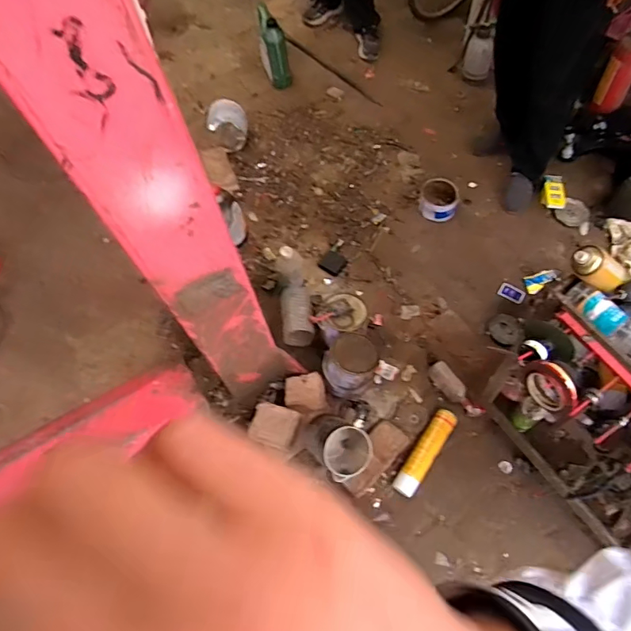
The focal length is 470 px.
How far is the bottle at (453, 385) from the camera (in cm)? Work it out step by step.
Edges: (432, 363), (478, 416)
Actual span ≈ 23.3 cm
Apparent span = sqrt((478 - 432)^2 + (416 - 363)^2) = 70 px
Distance = focal length * actual span / apparent span = 470 * 23.3 / 70 = 156.4 cm
